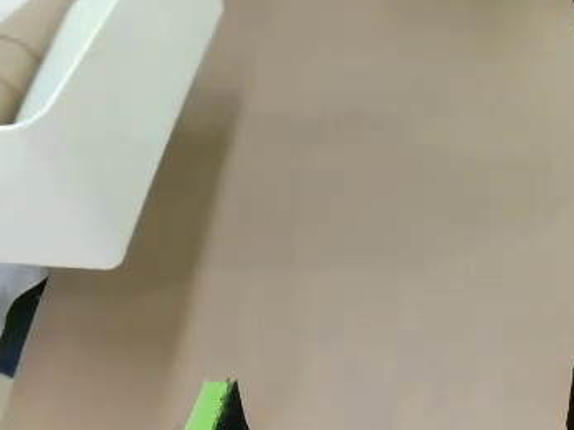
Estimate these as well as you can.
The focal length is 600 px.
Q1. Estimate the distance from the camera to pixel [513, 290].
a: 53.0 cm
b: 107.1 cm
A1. a

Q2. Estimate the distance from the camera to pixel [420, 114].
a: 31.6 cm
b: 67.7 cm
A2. b

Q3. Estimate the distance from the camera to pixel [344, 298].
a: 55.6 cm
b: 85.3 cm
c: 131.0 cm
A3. a

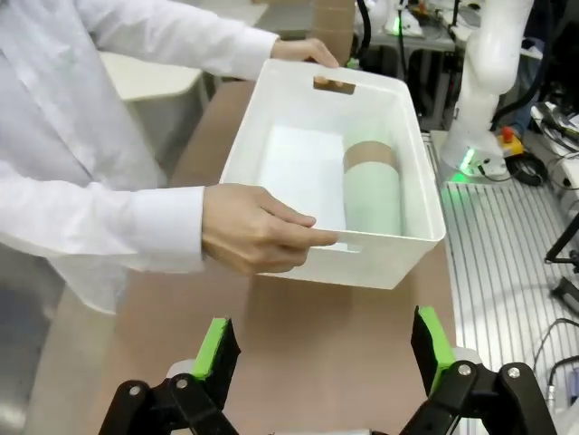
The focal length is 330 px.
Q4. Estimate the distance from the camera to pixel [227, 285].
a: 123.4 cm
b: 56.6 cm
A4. b

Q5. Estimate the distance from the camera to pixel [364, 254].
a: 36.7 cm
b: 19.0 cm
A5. a

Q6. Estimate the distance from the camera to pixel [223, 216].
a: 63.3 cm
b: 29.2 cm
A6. b

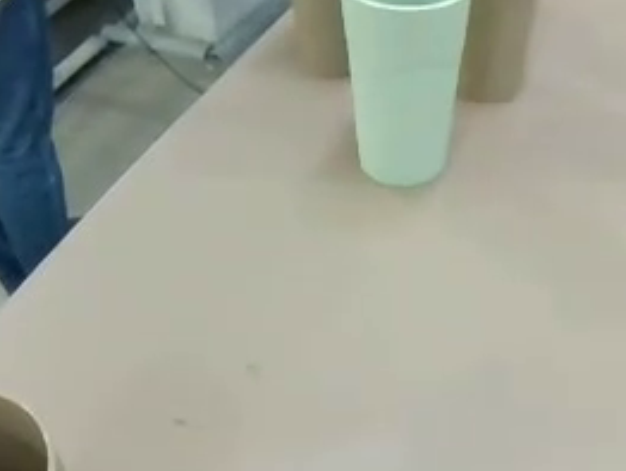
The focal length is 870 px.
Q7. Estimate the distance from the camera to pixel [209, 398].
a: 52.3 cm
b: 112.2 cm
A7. a

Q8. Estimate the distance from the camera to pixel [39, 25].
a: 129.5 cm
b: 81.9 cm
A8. a

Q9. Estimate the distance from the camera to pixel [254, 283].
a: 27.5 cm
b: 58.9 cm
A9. b

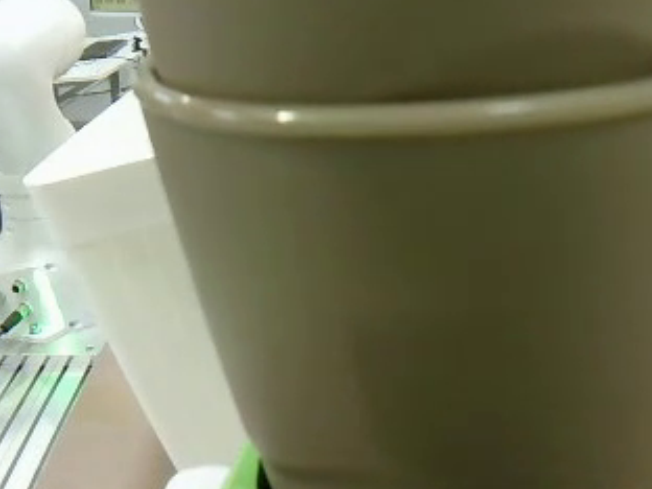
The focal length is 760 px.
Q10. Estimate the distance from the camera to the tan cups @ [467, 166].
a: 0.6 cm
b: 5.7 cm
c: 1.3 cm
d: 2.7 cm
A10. b

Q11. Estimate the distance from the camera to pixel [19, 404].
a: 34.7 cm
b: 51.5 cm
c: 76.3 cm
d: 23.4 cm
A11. c

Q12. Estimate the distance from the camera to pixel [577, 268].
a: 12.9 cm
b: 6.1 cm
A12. b

